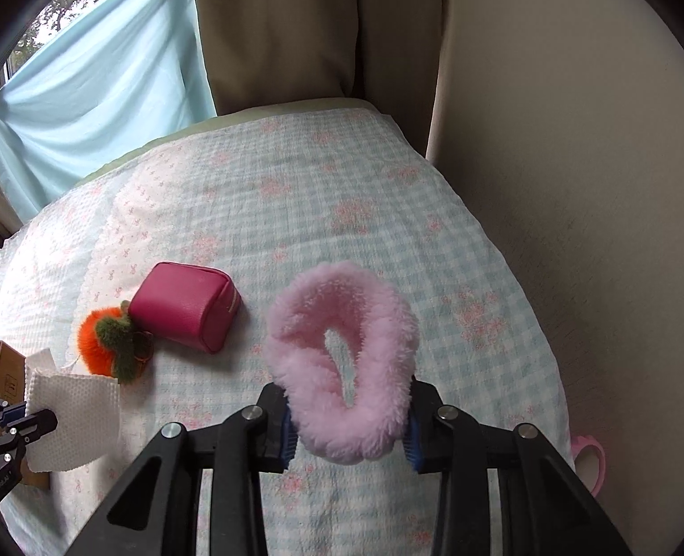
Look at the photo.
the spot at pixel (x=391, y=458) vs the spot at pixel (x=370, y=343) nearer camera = the spot at pixel (x=370, y=343)
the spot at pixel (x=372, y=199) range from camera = 31 centimeters
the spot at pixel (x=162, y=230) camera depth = 31 centimeters
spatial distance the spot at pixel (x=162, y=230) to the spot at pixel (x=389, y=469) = 37 centimeters
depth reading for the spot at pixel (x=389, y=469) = 15 centimeters
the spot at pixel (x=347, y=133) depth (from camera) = 41 centimeters
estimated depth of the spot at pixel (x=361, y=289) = 10 centimeters
